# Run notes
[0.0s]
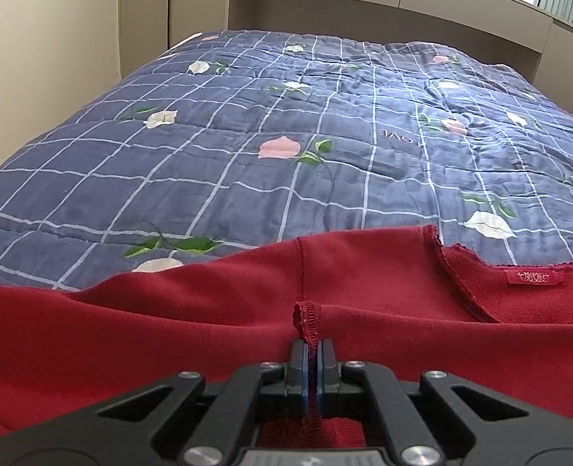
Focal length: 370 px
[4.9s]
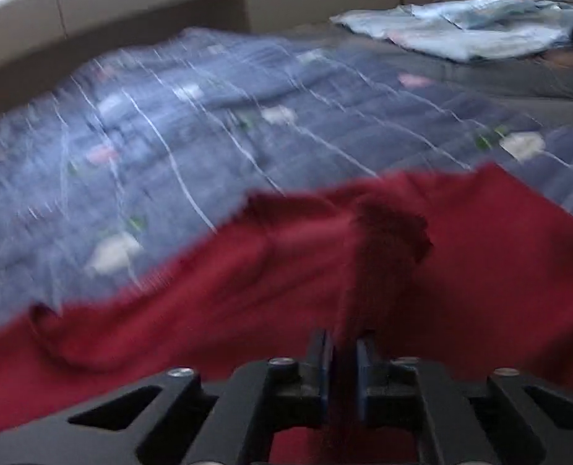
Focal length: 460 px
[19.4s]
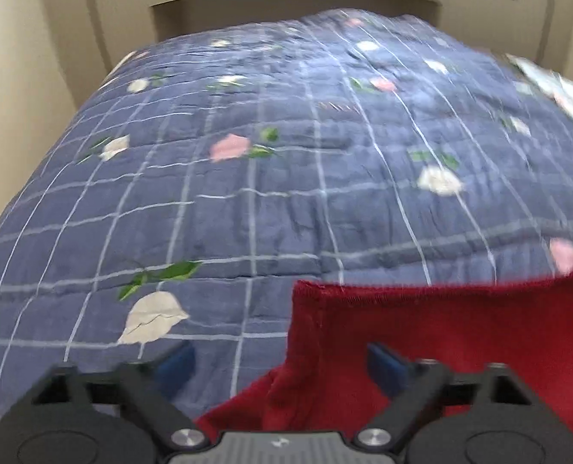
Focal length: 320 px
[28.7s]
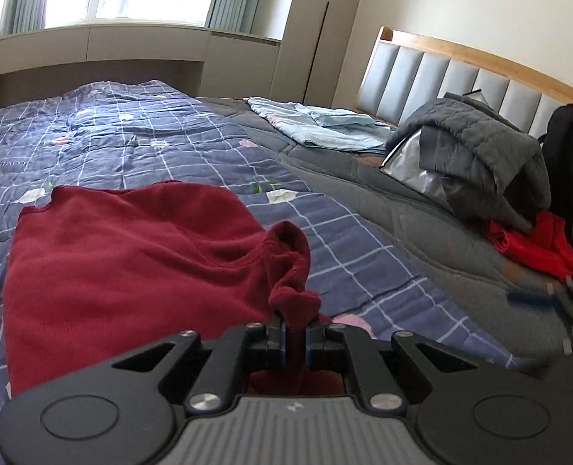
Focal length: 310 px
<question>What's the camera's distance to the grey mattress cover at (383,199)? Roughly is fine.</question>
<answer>The grey mattress cover at (383,199) has a depth from the camera of 612mm.</answer>
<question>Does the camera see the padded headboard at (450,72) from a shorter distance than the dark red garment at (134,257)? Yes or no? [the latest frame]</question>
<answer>No</answer>
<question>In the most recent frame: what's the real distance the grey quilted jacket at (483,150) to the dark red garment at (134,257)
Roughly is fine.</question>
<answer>The straight-line distance between the grey quilted jacket at (483,150) and the dark red garment at (134,257) is 635mm.</answer>
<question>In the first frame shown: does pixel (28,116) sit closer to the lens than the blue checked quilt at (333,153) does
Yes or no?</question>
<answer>No</answer>
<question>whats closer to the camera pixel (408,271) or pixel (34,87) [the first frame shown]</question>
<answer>Comparing pixel (408,271) and pixel (34,87), the smaller distance from the camera belongs to pixel (408,271).</answer>
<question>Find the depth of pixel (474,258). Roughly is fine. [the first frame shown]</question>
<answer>Seen from the camera, pixel (474,258) lies at a depth of 263mm.</answer>
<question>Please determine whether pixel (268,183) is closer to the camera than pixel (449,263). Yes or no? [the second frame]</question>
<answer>No</answer>
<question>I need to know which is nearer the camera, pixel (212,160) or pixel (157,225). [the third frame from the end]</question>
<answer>From the camera's viewpoint, the closer of pixel (212,160) and pixel (157,225) is pixel (157,225).</answer>
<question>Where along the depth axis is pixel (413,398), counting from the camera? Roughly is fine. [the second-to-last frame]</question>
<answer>The estimated depth of pixel (413,398) from the camera is 72mm.</answer>
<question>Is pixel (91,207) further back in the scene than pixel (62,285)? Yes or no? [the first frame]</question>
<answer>Yes</answer>
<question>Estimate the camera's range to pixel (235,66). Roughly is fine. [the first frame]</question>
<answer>The estimated depth of pixel (235,66) from the camera is 634mm.</answer>
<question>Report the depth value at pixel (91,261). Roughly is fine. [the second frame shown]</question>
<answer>From the lens, pixel (91,261) is about 324mm away.</answer>
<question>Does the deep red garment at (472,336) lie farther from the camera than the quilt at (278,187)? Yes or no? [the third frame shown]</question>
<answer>No</answer>
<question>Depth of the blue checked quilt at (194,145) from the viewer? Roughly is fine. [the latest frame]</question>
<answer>The estimated depth of the blue checked quilt at (194,145) from the camera is 550mm.</answer>
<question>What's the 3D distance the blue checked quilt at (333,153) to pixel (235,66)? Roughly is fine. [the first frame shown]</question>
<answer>The vector from the blue checked quilt at (333,153) to pixel (235,66) has a length of 365mm.</answer>
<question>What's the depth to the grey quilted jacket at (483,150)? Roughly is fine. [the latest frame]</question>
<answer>The distance from the camera to the grey quilted jacket at (483,150) is 525mm.</answer>
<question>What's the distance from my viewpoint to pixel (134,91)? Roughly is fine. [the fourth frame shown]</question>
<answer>The camera is separated from pixel (134,91) by 903mm.</answer>
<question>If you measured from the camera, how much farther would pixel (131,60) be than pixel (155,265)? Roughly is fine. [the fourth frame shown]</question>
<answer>From the camera, pixel (131,60) is more distant than pixel (155,265) by 1166mm.</answer>
